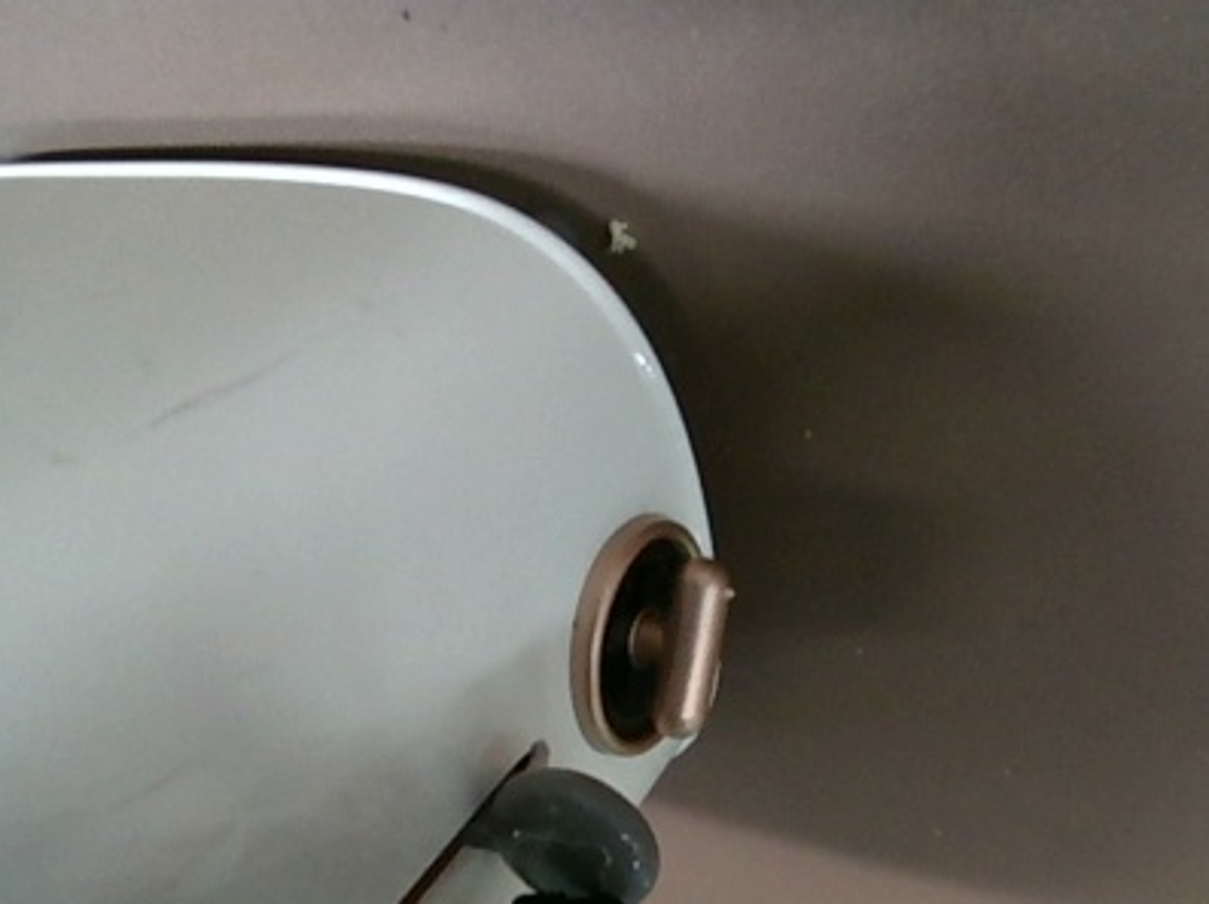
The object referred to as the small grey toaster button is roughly 2.5 cm long.
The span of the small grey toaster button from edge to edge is 1.6 cm.
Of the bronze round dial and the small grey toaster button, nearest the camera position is the small grey toaster button.
